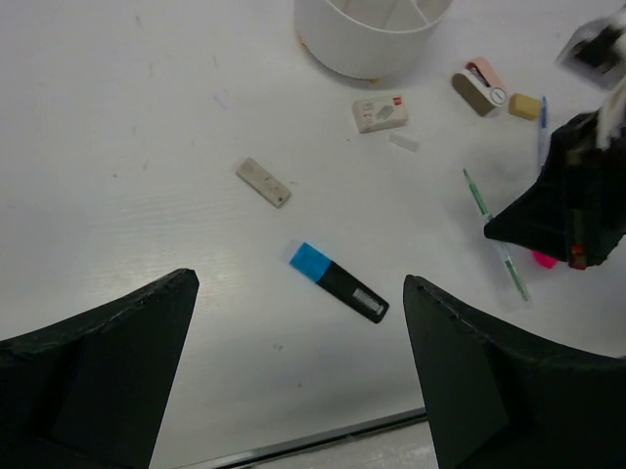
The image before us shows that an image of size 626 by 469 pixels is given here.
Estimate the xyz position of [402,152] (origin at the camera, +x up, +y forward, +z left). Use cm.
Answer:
(9.3, 41.7, -9.7)

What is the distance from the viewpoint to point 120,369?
95 millimetres

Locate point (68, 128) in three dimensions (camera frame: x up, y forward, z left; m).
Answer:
(0.103, 0.356, 0.229)

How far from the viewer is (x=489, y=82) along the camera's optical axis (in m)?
0.428

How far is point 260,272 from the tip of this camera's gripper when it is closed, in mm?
221

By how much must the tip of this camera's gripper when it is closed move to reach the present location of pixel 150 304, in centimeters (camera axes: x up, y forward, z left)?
(-0.3, -3.9, 4.1)

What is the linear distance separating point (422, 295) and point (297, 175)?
0.284m

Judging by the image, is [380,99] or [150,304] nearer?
[150,304]

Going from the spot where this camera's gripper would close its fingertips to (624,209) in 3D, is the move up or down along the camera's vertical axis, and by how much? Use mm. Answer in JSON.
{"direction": "up", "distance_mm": 35}

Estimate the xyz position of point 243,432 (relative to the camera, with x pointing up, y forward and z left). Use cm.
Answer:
(-17.2, 33.8, 6.2)

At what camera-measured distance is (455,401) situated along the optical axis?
0.310 ft

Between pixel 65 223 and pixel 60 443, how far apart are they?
32.2 centimetres

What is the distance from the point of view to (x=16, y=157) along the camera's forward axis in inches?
13.49

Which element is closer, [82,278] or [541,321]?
[82,278]

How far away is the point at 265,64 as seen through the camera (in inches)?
15.95

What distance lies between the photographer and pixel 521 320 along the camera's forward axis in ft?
1.336

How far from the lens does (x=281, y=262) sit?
371 mm

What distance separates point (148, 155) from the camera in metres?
0.365

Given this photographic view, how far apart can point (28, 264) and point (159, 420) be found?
292mm

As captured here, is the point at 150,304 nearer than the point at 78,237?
Yes

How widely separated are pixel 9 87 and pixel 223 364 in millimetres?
324

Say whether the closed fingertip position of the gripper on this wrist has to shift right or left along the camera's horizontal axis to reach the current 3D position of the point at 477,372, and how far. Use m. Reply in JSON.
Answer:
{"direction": "right", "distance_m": 0.041}

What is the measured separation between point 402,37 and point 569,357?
337mm

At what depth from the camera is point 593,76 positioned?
0.763 feet

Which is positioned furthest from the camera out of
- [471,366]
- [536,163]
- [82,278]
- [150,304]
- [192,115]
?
[536,163]

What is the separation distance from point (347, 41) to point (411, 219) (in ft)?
0.605

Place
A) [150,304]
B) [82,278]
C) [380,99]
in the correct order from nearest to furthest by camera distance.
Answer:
[150,304]
[82,278]
[380,99]
